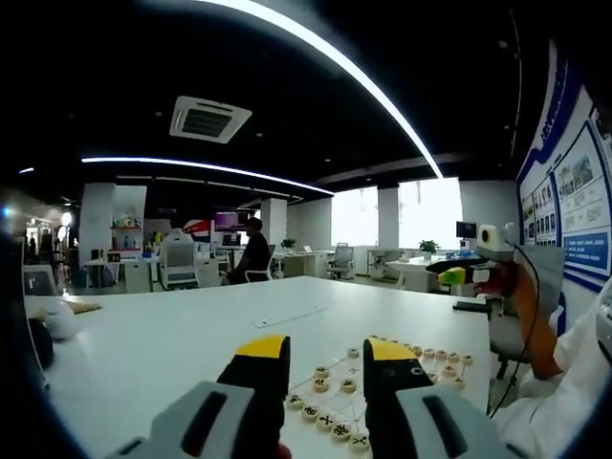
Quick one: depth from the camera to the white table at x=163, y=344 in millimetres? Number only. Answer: 339
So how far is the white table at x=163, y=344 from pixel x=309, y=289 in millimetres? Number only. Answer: 776
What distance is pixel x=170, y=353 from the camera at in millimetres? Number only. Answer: 317
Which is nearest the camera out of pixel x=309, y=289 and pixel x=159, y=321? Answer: pixel x=159, y=321
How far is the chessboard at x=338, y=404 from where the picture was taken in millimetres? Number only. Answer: 242
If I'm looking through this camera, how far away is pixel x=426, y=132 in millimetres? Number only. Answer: 2599
